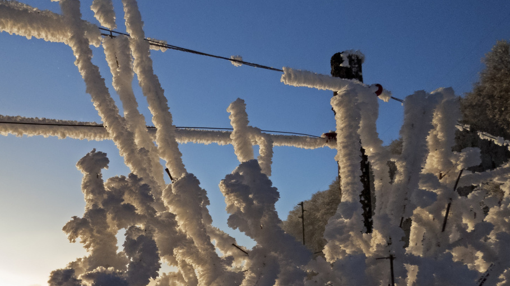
* **viewer distance to the thin dark cable at pixel (190, 50):** 131 cm
